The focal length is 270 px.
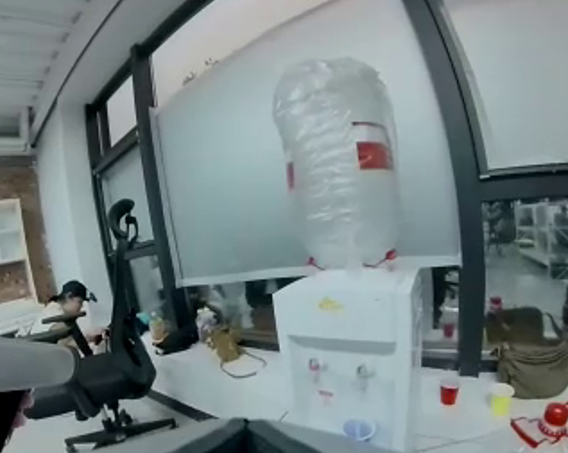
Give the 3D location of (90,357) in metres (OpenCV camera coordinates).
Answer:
(-0.963, 0.620, 1.026)

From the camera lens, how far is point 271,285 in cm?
146.6

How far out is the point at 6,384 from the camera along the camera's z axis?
8.2cm

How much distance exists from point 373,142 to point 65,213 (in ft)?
8.579

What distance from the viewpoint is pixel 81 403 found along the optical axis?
26.98 inches

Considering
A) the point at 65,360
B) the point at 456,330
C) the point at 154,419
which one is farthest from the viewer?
the point at 154,419

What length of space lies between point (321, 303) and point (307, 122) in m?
0.383

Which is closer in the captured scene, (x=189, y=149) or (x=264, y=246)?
(x=264, y=246)

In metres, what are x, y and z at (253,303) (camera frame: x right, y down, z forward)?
(-0.173, 0.446, 1.525)

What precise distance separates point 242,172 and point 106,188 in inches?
63.98

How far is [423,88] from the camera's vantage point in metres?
0.995

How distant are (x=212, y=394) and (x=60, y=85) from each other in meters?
2.872

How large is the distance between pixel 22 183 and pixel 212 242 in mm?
2842

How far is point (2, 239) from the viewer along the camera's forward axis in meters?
1.988

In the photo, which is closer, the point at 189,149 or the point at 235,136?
the point at 235,136

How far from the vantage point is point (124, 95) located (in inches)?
82.06

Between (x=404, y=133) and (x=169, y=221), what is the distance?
58.19 inches

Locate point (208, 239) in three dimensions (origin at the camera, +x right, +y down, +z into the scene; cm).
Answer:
(-45.4, 6.8, 160.8)

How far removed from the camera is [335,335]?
1.758 feet

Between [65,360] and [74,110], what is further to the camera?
[74,110]

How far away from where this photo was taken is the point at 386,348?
510 mm

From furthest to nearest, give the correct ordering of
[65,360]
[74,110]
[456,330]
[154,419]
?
[74,110] → [154,419] → [456,330] → [65,360]

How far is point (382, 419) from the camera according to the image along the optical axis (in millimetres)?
502
